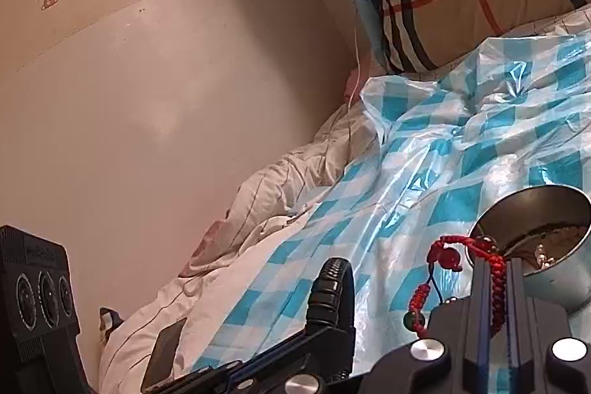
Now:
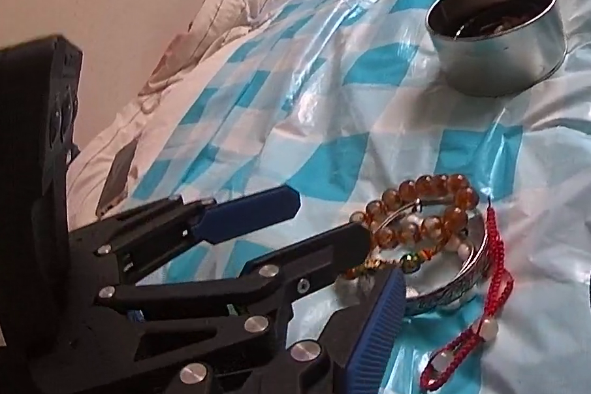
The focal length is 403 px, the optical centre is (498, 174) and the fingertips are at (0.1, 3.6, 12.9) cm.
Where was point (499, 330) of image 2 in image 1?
out of view
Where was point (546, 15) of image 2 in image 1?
[587, 238]
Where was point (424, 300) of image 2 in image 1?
out of view
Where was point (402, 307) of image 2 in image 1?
out of view
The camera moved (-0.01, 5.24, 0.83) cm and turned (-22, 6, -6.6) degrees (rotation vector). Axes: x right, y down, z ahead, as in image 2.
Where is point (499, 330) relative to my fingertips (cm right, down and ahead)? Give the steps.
In image 1: out of view, so can't triangulate
Estimated depth ≈ 14.9 cm
Right of the camera ≈ 0.0 cm
Down from the camera ≈ 6.1 cm
From the fingertips = (right, down, depth) - fingertips = (0.0, 6.1, 14.9) - (0.1, 3.6, 12.9) = (-0.1, 2.5, 2.0) cm
Is that point where the fingertips would close? no
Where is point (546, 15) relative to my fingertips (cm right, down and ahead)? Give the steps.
In image 1: (587, 238)
Lens distortion: too large to triangulate
Estimated depth ≈ 24.7 cm
Right of the camera ≈ 3.1 cm
Down from the camera ≈ -10.4 cm
From the fingertips = (right, down, depth) - fingertips = (3.1, -10.4, 24.7) - (0.1, 3.6, 12.9) = (3.0, -14.0, 11.8) cm
Is that point where the fingertips would close? no
